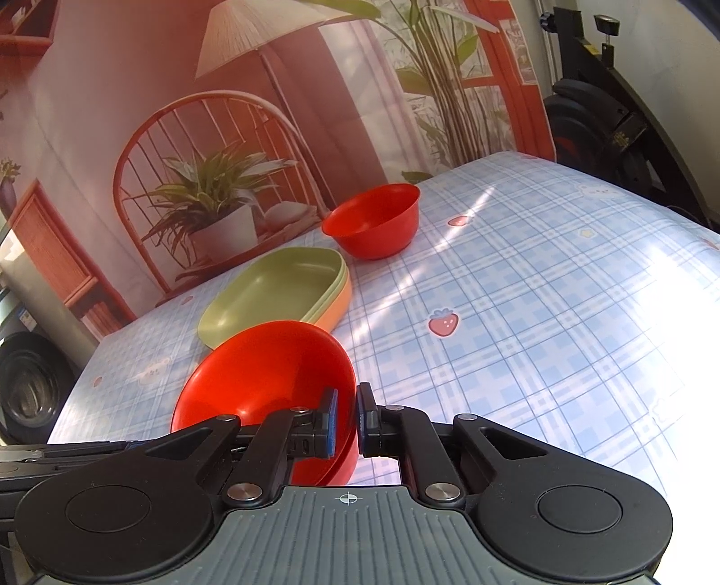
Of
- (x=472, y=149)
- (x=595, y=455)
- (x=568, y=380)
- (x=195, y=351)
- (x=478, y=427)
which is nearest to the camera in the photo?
(x=478, y=427)

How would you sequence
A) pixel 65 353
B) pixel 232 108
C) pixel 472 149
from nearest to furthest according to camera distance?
pixel 232 108 < pixel 472 149 < pixel 65 353

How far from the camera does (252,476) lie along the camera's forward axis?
61 mm

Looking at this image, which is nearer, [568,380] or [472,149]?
[568,380]

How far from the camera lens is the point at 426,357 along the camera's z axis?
0.242 metres

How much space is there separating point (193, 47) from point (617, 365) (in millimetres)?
702

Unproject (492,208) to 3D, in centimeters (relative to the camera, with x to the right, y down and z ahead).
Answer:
(17.1, -12.3, 35.2)

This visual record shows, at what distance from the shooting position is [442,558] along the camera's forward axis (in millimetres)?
40

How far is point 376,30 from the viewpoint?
43.0 centimetres

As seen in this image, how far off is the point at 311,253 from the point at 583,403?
286 mm

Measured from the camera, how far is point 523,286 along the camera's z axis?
250mm

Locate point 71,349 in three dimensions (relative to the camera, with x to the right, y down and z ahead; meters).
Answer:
(-1.281, 0.167, 1.179)

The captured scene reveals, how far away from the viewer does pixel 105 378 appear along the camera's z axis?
0.459 m

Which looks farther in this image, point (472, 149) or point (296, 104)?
point (472, 149)

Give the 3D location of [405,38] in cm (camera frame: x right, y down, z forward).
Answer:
(10.6, -48.7, 43.9)

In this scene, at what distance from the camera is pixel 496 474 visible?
5.9cm

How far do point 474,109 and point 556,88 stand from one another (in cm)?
27.7

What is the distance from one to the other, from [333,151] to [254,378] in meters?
0.504

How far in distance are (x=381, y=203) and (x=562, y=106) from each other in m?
0.594

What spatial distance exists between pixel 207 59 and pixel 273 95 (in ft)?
0.472

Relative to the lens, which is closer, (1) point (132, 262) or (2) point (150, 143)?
(2) point (150, 143)

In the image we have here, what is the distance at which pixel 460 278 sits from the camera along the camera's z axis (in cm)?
28.9

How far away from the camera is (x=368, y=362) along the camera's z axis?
0.262 m
